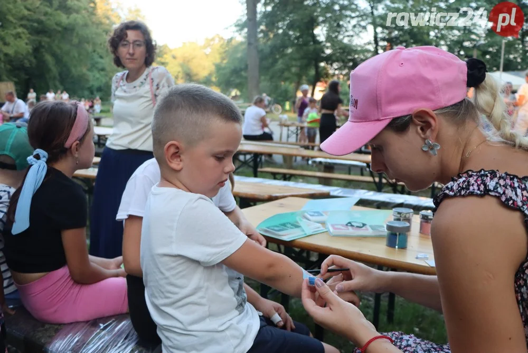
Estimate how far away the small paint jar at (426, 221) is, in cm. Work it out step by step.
Endpoints: (426, 210), (426, 235)
True span ≈ 13.2 cm
Span in the image = 235 - 210 = 25 px
Focal length ≈ 450 px
Distance = focal length × true span / span in the image = 450 × 13.2 / 25 = 237.6 cm
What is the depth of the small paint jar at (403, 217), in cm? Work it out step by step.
Endpoints: (411, 208), (411, 229)
True span ≈ 10.9 cm
Span in the image = 229 - 208 = 21 px
Distance = focal length × true span / span in the image = 450 × 10.9 / 21 = 233.6 cm
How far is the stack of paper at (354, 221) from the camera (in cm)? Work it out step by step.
Endpoints: (325, 222), (385, 222)
True span ≈ 33.0 cm
Span in the image = 385 - 325 = 60 px
Distance = focal length × true span / span in the image = 450 × 33.0 / 60 = 247.5 cm
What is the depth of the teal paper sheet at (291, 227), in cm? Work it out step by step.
Endpoints: (256, 227), (326, 230)
True span ≈ 37.7 cm
Span in the image = √((326 - 256)² + (230 - 227)²) = 70 px
Distance = focal length × true span / span in the image = 450 × 37.7 / 70 = 242.4 cm
